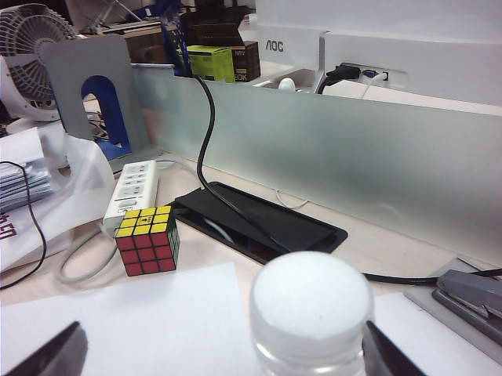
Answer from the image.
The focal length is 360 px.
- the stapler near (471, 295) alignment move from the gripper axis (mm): right by 199, down by 170
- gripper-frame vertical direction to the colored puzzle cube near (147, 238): down
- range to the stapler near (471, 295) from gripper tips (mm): 309
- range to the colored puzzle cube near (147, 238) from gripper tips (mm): 330
